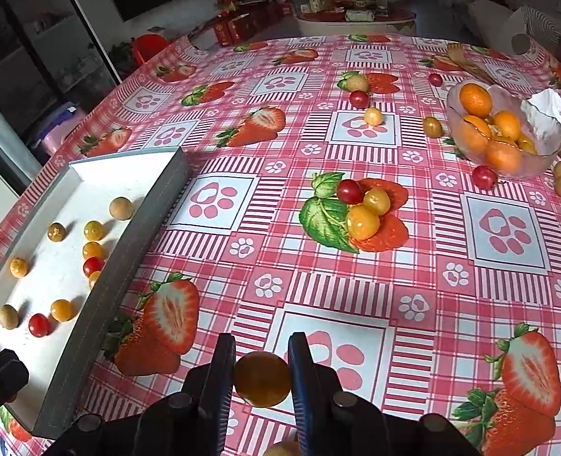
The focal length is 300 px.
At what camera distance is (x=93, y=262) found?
22.8 centimetres

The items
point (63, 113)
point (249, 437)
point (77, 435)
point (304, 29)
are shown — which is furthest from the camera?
point (304, 29)

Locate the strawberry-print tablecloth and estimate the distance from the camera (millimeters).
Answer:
(503, 231), 189 millimeters

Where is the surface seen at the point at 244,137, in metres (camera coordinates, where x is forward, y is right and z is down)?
(0.325, -0.039, -0.101)

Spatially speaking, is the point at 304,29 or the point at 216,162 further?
the point at 304,29

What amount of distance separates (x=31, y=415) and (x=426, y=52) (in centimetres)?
72.7

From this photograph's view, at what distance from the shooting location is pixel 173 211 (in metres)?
0.28

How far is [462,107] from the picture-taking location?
24.8cm

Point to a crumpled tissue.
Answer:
(549,111)

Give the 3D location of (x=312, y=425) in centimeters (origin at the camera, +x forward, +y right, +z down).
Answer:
(6.4, 0.9, 4.9)

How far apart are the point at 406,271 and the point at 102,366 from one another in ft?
0.76

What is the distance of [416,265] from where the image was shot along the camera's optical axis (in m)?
0.19

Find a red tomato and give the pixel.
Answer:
(484, 175)

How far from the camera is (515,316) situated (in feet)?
0.48

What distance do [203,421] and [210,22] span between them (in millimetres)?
3422

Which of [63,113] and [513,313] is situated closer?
[513,313]

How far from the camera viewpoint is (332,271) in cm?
19.9

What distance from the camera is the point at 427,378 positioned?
141mm

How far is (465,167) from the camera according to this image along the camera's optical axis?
23.8 cm

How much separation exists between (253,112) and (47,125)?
1340 mm
